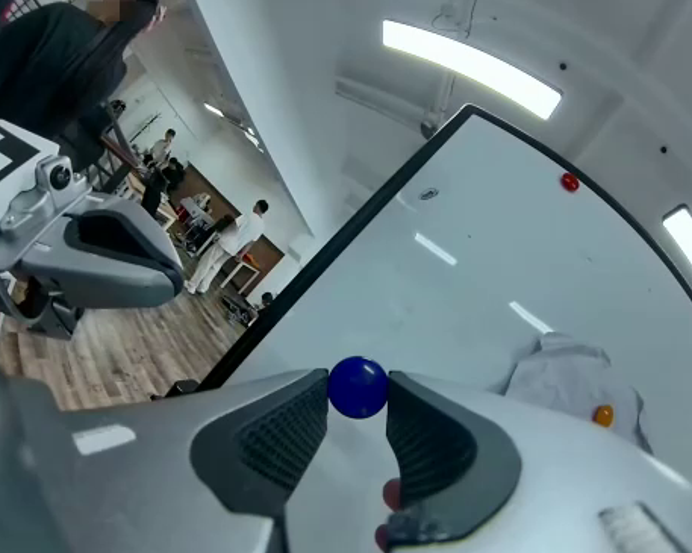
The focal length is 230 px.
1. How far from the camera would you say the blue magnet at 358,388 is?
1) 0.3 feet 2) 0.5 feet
1)
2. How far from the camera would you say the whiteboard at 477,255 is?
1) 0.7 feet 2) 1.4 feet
1)
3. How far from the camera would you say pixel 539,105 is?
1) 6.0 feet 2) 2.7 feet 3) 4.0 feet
2)
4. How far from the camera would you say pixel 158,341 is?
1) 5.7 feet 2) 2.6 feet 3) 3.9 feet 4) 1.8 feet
1)
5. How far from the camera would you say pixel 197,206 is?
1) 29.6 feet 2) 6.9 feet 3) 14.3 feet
3)
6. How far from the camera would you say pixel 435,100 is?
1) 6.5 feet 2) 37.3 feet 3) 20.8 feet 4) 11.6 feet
1)
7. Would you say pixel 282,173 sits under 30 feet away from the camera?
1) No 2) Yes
2)
